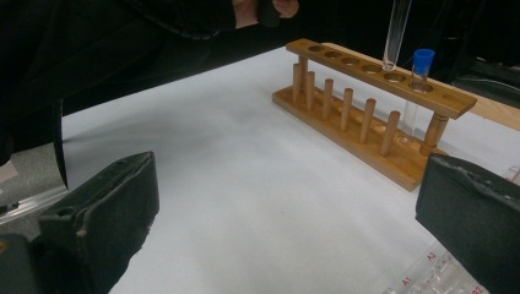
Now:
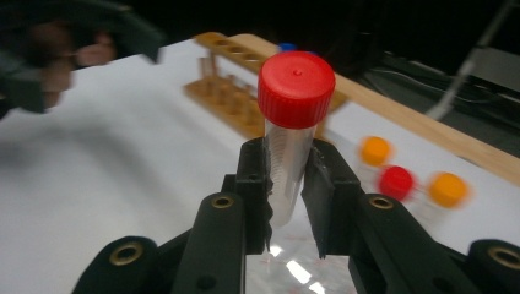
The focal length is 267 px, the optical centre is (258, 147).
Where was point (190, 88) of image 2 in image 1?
[281, 96]
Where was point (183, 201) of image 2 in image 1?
[283, 207]
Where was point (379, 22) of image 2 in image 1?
[471, 24]
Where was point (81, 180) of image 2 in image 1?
[185, 181]
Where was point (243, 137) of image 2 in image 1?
[339, 145]
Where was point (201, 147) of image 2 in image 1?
[296, 154]
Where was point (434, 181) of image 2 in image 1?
out of view
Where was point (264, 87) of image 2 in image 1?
moved
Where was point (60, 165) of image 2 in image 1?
[166, 166]
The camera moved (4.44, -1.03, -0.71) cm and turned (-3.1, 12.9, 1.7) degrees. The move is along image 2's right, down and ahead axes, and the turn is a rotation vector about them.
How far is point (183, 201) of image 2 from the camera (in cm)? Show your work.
In image 1: (283, 207)
Lens distortion: small
Without the rotation = (283, 207) rotated by (3.1, -12.9, -1.7) degrees = (224, 192)
Shift in x = 224 - 183 = 41 px
Pixels from centre = 224 - 258 = -34 px
Depth = (focal length * move right - pixels from centre * move ahead) / shift = (267 * 4.44 - (-34) * (-0.71)) / 41 = (1185.48 - 24.14) / 41 = 1161.34 / 41 = 28.3 cm
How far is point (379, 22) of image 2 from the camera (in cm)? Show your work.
In image 1: (471, 24)
Lens distortion: small
Without the rotation = (471, 24) rotated by (3.1, -12.9, -1.7) degrees = (387, 19)
Shift in x = 387 - 379 = 8 px, too small to triangulate
Depth by eye ~ 145.0 cm
